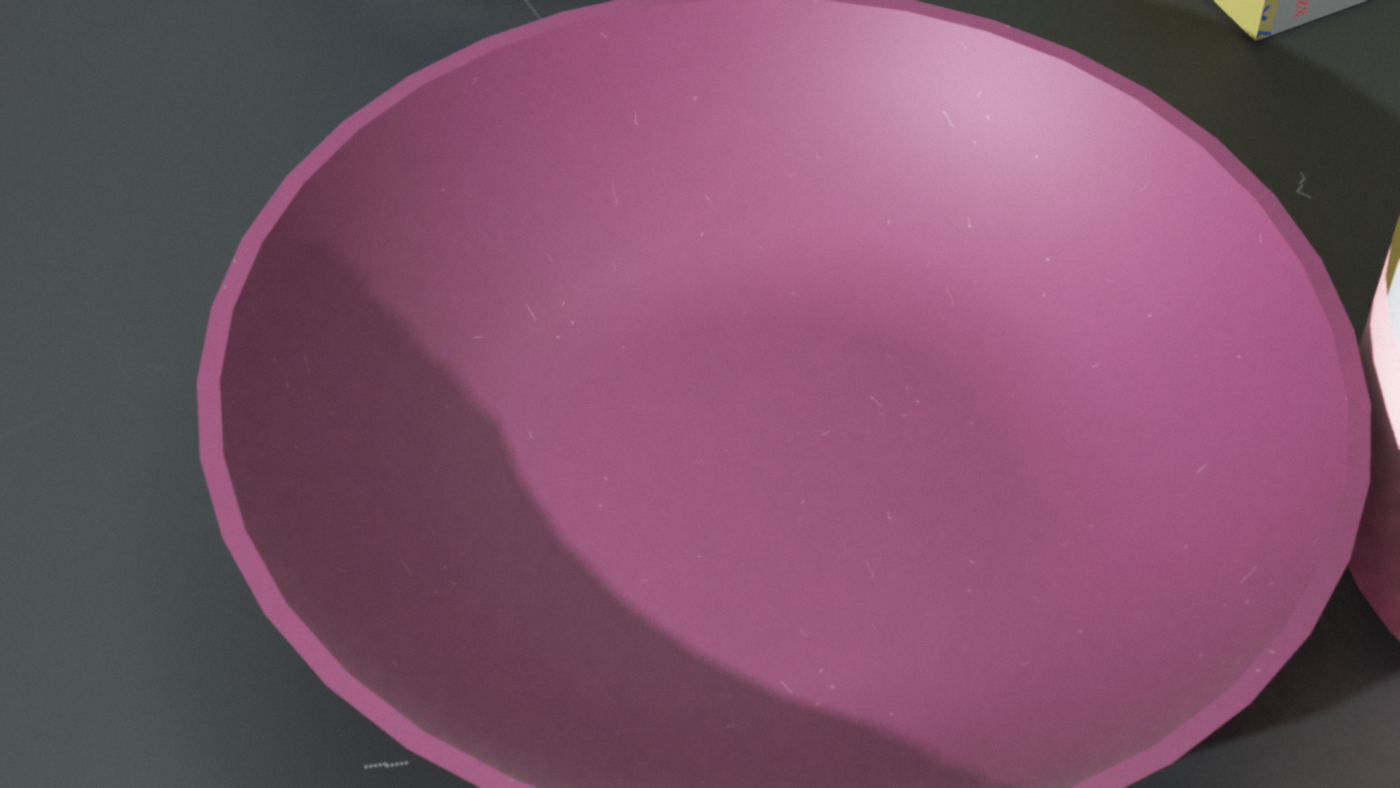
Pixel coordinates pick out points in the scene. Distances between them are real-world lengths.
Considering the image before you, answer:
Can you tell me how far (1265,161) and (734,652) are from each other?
5.36 inches

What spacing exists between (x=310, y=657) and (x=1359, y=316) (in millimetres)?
178

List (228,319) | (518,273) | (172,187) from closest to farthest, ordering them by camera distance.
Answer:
(228,319) < (518,273) < (172,187)

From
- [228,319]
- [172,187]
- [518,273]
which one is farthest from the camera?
[172,187]

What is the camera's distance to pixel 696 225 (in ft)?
1.268

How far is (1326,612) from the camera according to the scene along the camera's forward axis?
0.349 meters

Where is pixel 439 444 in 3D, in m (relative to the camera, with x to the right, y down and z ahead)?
(-0.037, 0.007, 0.358)

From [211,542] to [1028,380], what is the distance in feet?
0.399

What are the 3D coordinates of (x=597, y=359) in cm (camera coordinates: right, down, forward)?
(-1.5, -0.5, 37.3)

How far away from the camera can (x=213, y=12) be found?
432 millimetres

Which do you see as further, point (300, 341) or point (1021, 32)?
point (1021, 32)

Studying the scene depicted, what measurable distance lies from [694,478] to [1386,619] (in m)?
0.099

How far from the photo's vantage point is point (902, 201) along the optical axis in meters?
0.386

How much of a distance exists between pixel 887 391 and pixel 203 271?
10.9 cm

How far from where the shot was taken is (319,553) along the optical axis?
1.074ft

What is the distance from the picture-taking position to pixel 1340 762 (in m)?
0.332

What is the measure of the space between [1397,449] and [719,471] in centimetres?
9.4

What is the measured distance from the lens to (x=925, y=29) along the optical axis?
38.3 cm

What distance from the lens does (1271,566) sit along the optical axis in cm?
32.4

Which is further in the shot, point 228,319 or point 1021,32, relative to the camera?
point 1021,32

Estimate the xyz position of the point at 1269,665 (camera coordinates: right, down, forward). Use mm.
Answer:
(69, 33, 302)

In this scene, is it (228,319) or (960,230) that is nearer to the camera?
(228,319)

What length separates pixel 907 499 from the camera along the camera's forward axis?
35.6 cm
